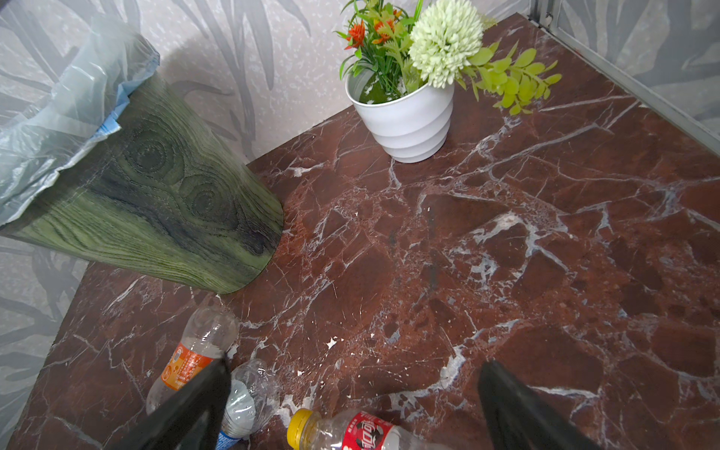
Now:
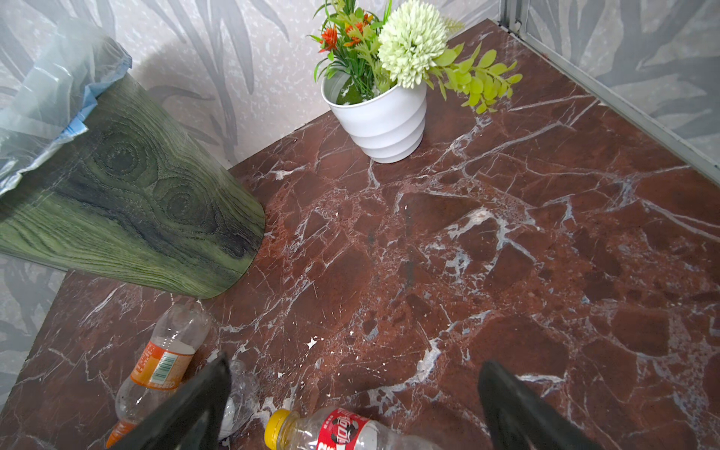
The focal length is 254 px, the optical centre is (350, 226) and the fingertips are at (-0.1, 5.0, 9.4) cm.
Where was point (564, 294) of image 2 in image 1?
[599, 306]
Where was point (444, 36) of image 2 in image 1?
[481, 34]
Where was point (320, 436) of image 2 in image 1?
[344, 440]
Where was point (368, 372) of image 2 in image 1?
[389, 376]
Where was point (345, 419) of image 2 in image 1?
[370, 423]
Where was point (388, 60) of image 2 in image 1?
[420, 58]
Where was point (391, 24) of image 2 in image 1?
[424, 22]
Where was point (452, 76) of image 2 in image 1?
[486, 75]
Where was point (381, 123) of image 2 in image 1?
[407, 122]
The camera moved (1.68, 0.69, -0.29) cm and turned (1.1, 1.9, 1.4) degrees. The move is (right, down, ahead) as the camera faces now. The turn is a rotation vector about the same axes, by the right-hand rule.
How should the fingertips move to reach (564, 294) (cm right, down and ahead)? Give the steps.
Match in image 1: (599, 306)
Lens distortion: small
Corrected for the turn = (599, 306) rotated by (-1.1, -1.9, -1.4) degrees = (586, 303)
Shift in x = 586 - 564 = 22 px
Pixels from centre = 586 - 350 = 236 px
Depth = (focal length × move right - pixels from centre × move ahead) / shift = (254 × 1.68 - 236 × (-0.29)) / 22 = (426.72 - (-68.44)) / 22 = 495.16 / 22 = 22.5 cm
Right of the camera ≈ 19.1 cm
Down from the camera ≈ 5.6 cm
Offset = (right, down, depth) - fingertips = (19.1, 5.6, 22.5) - (-0.1, 5.0, 9.4) = (19.2, 0.6, 13.1) cm
Would closing now pinch that exact spot? no
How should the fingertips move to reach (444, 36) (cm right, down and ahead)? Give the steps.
Match in image 1: (481, 34)
Lens distortion: small
Corrected for the turn = (481, 34) rotated by (-1.1, -1.9, -1.4) degrees = (464, 42)
Shift in x = 464 - 444 = 20 px
Pixels from centre = 464 - 350 = 114 px
Depth = (focal length × move right - pixels from centre × move ahead) / shift = (254 × 1.68 - 114 × (-0.29)) / 20 = (426.72 - (-33.06)) / 20 = 459.78 / 20 = 23.0 cm
Right of the camera ≈ 8.6 cm
Down from the camera ≈ -16.2 cm
Offset = (right, down, depth) - fingertips = (8.6, -16.2, 23.0) - (-0.1, 5.0, 9.4) = (8.7, -21.2, 13.6) cm
Would closing now pinch that exact spot? no
